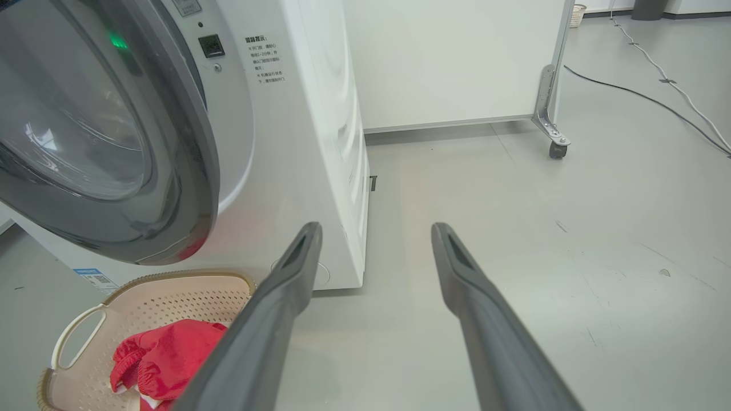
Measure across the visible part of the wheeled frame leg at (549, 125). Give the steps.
Real size ≈ 23.7 cm
Opposite edges: (540, 79), (556, 158)
Size in the image = √((556 - 540)² + (158 - 79)²) = 81 px
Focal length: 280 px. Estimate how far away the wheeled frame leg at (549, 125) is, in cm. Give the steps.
Depth = focal length × real size / size in the image = 280 × 23.7 / 81 = 81.9 cm
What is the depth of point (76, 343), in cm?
53.7
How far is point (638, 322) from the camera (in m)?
0.439
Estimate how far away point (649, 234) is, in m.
0.565
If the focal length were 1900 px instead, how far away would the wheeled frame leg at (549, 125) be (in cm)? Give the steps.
Depth = focal length × real size / size in the image = 1900 × 23.7 / 81 = 555.9 cm
